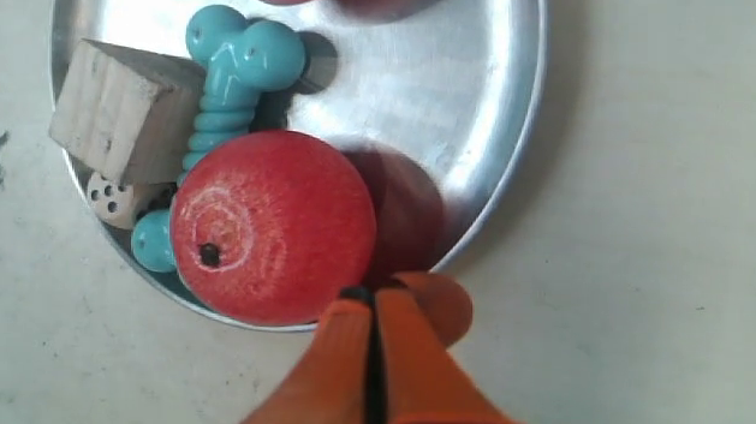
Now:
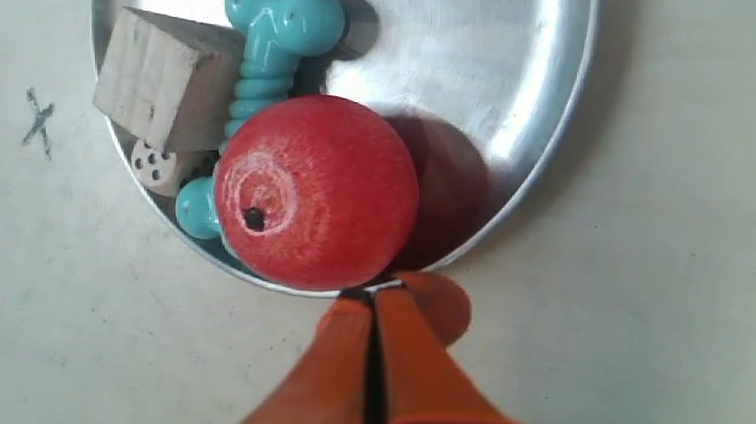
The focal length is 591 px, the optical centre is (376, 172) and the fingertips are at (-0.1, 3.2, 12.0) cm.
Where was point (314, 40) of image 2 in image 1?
[275, 75]
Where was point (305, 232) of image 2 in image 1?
[261, 268]
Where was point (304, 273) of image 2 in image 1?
[260, 309]
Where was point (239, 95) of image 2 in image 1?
[199, 128]
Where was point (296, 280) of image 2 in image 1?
[251, 316]
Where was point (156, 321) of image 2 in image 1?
[109, 355]
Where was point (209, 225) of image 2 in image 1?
[165, 258]
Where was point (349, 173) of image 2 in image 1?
[306, 209]
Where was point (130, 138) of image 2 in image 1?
[86, 170]
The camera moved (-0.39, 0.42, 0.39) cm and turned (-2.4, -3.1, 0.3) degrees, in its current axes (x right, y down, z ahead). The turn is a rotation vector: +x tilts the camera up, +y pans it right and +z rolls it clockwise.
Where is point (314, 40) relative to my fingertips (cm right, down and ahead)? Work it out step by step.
Same point in image 1: (275, 75)
Lens distortion: small
With the camera's turn undone = (275, 75) rotated by (2.4, 3.1, -0.3) degrees = (306, 51)
Disparity in y = 51 − 40 = 11 px
Pixels from centre = 51 − 172 = -121 px
Depth = (focal length × move down − pixels from centre × move ahead) / disparity = (591 × 0.42 − (-121) × 0.39) / 11 = (248.22 − (-47.19)) / 11 = 295.41 / 11 = 26.9 cm
Right of the camera = (x − centre x) × depth / focal length = (314 − 376) × 26.9 / 591 = -2.8 cm
Down from the camera = (y − centre y) × depth / focal length = (40 − 172) × 26.9 / 591 = -6.0 cm
From the fingertips = (right, down, depth) − fingertips = (-2.8, -6.0, 26.9) − (-0.1, 3.2, 12.0) = (-2.7, -9.2, 14.9) cm
Between the fingers? no
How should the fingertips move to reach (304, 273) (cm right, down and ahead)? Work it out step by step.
Same point in image 1: (260, 309)
Lens distortion: small, but there's too little parallax to triangulate reliably
Depth by eye ≈ 21.7 cm
Right of the camera = (x − centre x) × depth / focal length = (304 − 376) × 21.7 / 591 = -2.6 cm
Down from the camera = (y − centre y) × depth / focal length = (273 − 172) × 21.7 / 591 = 3.7 cm
From the fingertips = (right, down, depth) − fingertips = (-2.6, 3.7, 21.7) − (-0.1, 3.2, 12.0) = (-2.5, 0.5, 9.7) cm
Between the fingers? no
